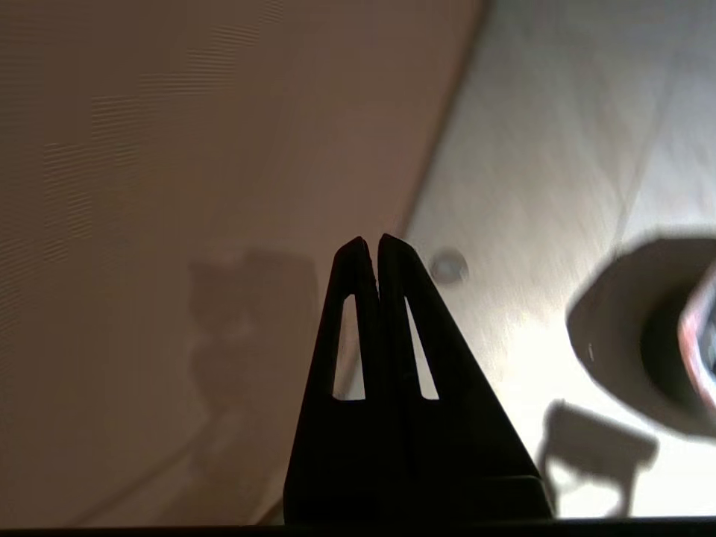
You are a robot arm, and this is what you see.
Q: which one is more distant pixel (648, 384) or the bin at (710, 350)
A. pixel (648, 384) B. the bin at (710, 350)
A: A
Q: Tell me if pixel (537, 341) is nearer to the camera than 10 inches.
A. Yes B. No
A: B
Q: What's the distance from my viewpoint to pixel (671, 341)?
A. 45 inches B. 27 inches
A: B
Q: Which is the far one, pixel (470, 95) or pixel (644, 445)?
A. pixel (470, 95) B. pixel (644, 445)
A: A
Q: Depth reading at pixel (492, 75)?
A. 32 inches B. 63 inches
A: A
